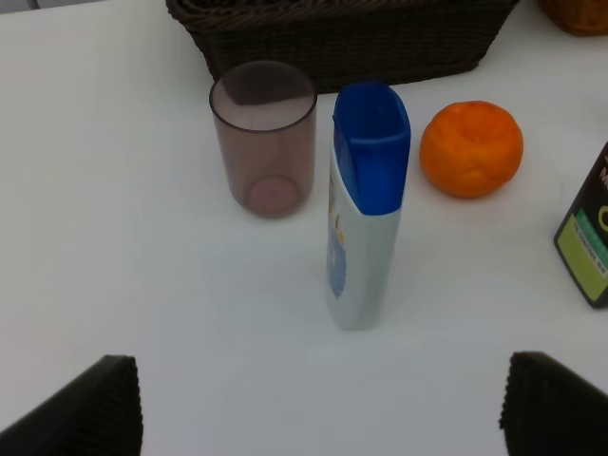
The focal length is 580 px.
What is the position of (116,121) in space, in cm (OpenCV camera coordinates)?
(-16.1, -9.0, 49.9)

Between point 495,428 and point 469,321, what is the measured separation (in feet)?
0.231

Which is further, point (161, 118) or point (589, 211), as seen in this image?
point (161, 118)

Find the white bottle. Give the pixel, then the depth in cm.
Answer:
(366, 204), 27.1 cm

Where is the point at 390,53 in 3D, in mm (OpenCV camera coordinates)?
(74, -146, 494)

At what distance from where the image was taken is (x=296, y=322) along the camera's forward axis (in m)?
0.388

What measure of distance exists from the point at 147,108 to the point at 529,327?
35.4cm

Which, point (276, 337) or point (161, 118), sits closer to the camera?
point (276, 337)

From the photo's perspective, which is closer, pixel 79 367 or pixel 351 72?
pixel 79 367

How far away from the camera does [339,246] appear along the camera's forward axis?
0.318 meters

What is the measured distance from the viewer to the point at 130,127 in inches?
19.46

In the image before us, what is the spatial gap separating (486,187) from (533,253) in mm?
58

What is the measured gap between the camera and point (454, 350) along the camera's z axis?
376 mm

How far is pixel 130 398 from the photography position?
109 mm

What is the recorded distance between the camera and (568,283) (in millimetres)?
405

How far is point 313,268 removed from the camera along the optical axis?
16.26 inches

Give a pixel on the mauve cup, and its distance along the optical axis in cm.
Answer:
(264,137), 35.6 cm

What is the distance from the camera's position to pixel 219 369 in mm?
369

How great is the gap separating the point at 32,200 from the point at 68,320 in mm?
114

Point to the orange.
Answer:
[472, 148]
